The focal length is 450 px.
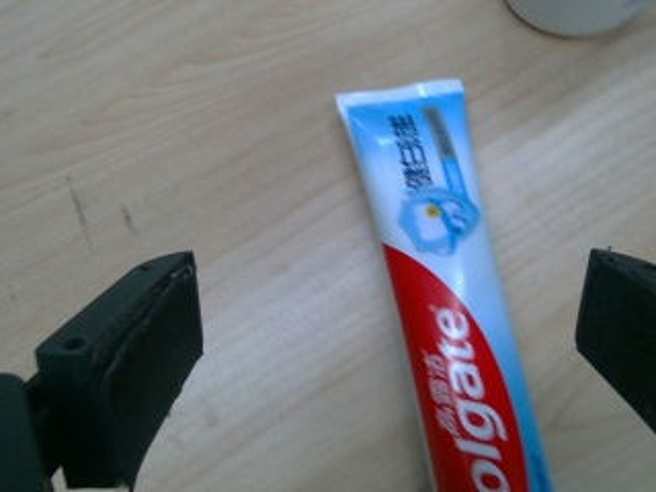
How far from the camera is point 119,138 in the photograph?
0.230 metres

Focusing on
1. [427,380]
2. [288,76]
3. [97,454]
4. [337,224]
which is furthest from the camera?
[288,76]

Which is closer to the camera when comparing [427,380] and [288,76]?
[427,380]

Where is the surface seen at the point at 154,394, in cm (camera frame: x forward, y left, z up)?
(7.7, 3.0, -2.6)

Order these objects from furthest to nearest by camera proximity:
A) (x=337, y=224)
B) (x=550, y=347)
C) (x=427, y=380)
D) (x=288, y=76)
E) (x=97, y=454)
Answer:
(x=288, y=76) > (x=337, y=224) > (x=550, y=347) > (x=427, y=380) > (x=97, y=454)

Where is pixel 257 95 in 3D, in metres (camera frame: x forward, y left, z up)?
(0.226, 0.036, 0.076)

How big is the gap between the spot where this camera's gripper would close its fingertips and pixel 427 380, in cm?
5.8

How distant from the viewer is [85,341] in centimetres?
6.4

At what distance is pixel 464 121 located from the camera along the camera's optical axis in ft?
0.645

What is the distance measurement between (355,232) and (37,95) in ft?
0.630

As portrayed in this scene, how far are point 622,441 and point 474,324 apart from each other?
7.4 cm

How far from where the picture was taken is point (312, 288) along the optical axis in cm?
19.4

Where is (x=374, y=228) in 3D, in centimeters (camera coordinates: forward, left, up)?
(19.8, -2.1, 0.8)

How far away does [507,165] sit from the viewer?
0.197 meters

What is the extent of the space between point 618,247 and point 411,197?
0.295 ft

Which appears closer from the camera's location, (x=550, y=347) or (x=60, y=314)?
(x=550, y=347)

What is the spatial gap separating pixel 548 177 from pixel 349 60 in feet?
0.365

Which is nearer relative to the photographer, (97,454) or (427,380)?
(97,454)

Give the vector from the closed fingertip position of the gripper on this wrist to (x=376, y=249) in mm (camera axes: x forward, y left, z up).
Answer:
(82, -8, 6)

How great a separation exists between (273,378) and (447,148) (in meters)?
0.120

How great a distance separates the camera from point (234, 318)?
195mm

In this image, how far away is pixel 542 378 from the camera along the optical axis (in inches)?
6.71

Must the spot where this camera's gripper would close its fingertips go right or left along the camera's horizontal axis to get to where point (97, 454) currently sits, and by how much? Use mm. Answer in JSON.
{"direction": "left", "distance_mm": 46}

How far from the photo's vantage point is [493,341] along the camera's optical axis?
0.150m

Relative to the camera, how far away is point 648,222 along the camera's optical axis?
0.595 ft

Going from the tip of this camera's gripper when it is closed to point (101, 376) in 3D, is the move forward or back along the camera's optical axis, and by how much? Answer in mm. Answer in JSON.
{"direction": "back", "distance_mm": 50}

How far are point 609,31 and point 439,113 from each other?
0.097 meters
